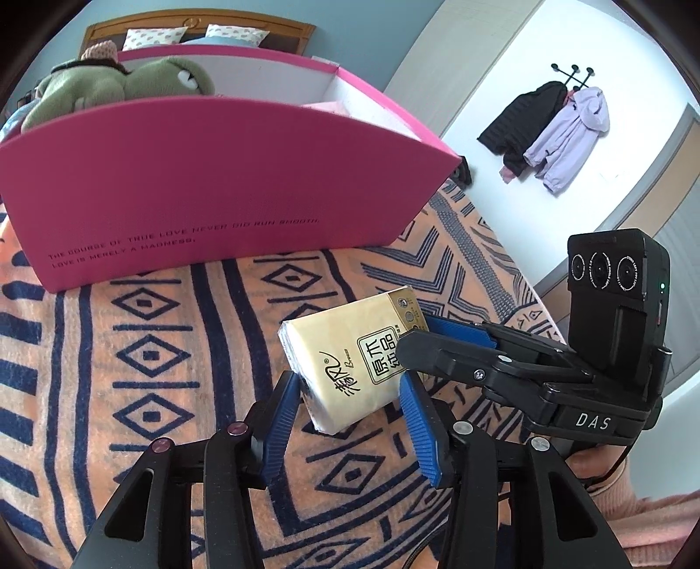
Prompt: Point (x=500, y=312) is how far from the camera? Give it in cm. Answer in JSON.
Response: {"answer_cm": 27.9}

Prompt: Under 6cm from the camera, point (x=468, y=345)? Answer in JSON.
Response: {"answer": false}

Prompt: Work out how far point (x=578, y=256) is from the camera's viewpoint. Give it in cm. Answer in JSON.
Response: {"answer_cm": 12.5}

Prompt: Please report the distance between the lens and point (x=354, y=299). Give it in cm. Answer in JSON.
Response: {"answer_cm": 19.2}

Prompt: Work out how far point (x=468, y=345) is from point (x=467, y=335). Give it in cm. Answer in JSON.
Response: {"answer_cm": 5.0}

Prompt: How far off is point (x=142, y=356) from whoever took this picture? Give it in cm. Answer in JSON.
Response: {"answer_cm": 10.7}

